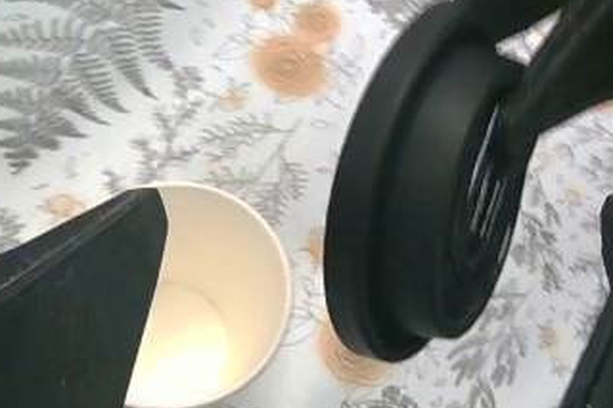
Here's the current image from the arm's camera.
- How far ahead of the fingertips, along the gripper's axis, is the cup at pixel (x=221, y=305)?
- 8 cm from the fingertips.
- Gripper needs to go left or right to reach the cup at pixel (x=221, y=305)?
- Left.
